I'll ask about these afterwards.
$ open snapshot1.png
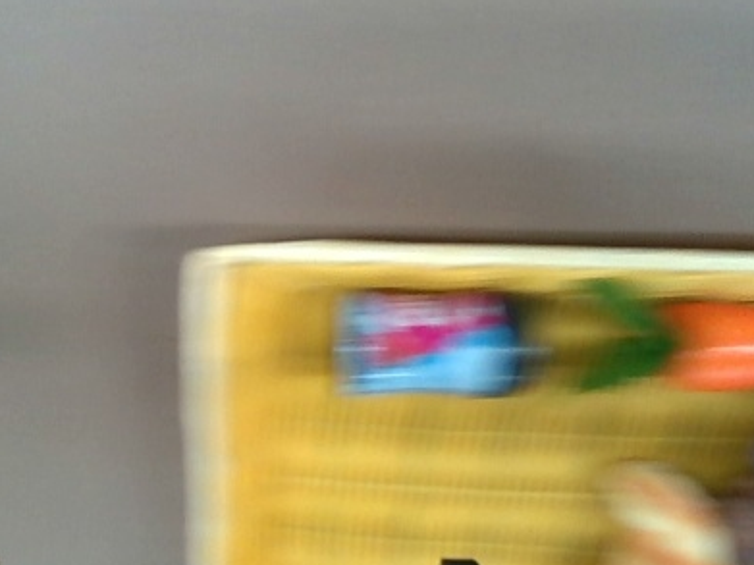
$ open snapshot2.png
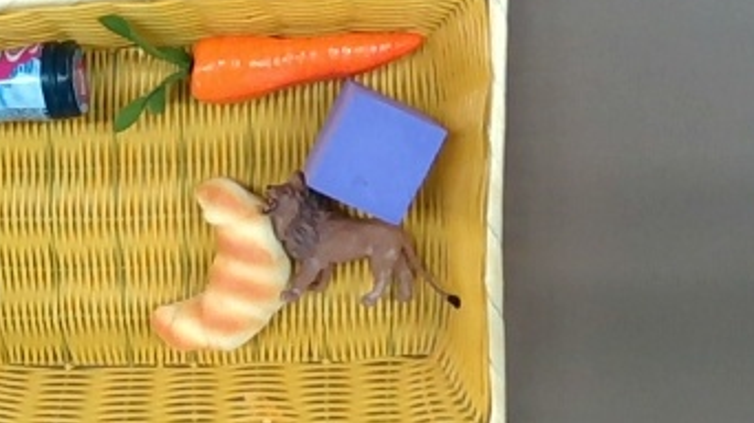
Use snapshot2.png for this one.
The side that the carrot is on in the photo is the left.
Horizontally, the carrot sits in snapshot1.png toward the right.
